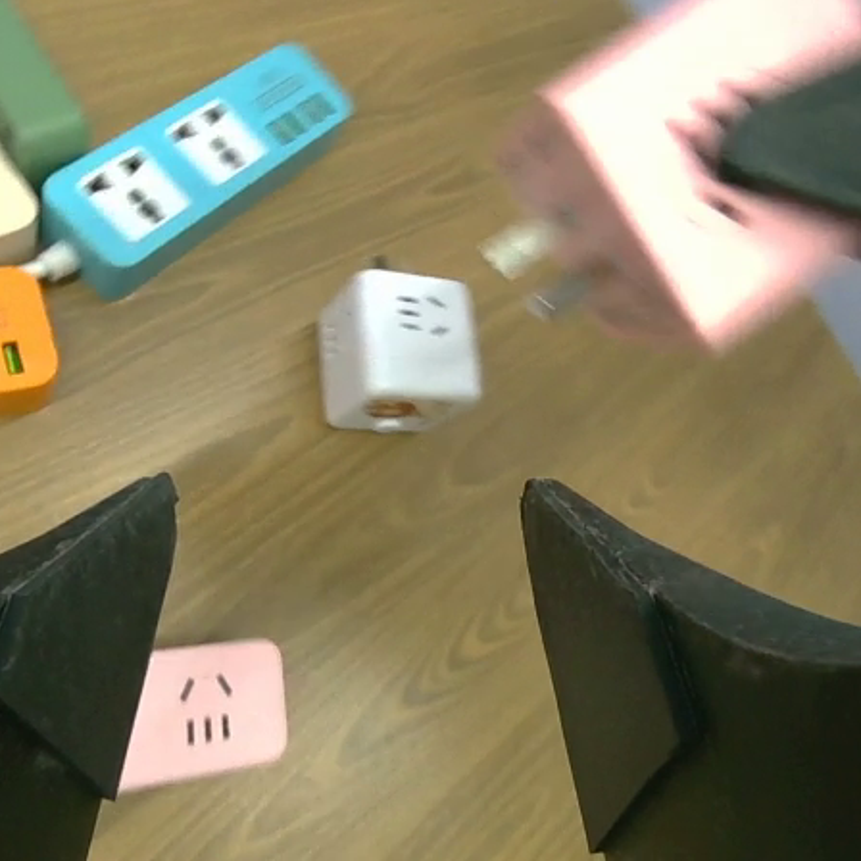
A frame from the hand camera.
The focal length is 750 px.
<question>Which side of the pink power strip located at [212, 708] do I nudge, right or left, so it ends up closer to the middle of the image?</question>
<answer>left</answer>
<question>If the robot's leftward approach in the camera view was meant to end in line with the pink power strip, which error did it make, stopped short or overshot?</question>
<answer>stopped short</answer>
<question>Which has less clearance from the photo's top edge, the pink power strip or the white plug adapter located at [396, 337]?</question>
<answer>the white plug adapter</answer>
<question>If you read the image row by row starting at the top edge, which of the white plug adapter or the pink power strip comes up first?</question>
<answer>the white plug adapter</answer>
